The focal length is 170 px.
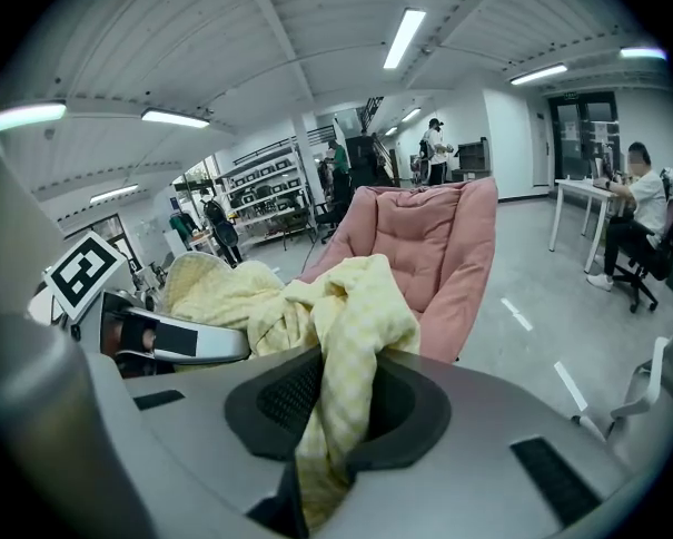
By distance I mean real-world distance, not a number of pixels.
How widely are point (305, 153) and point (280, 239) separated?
194.6 cm

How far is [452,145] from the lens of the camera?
2.838m

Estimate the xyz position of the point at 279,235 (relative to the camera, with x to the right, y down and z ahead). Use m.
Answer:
(-1.218, -0.721, 3.480)

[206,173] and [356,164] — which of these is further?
[206,173]

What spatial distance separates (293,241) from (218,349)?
334.3 centimetres

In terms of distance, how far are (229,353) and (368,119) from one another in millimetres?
5799

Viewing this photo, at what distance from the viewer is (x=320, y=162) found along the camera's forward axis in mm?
3616

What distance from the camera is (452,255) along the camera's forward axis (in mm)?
480

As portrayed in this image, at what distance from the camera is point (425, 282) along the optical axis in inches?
22.67

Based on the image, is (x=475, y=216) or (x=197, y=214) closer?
(x=475, y=216)

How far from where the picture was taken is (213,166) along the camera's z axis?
3.692m

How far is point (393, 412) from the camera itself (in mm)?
65

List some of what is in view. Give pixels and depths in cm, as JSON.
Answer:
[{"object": "armchair", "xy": [433, 246], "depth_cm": 57.7}]

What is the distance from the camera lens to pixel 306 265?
2.218 metres

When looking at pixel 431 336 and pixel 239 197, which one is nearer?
pixel 431 336

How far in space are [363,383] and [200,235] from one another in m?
3.907

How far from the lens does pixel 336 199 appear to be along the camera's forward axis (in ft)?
8.338

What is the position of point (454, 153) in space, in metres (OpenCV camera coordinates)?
(2.697, -2.652, 2.889)
